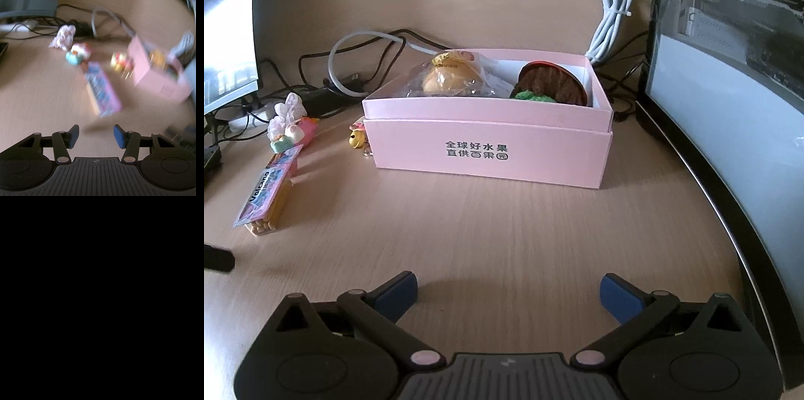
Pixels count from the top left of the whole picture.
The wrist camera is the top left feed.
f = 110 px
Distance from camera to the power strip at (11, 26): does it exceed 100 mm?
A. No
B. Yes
B.
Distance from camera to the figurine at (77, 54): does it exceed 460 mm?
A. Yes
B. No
B.
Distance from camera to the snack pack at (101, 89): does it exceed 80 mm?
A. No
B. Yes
B.
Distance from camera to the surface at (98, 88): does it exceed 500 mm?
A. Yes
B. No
B.
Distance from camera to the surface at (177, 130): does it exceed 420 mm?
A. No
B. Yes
A.
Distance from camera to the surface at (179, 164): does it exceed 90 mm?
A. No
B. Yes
A.
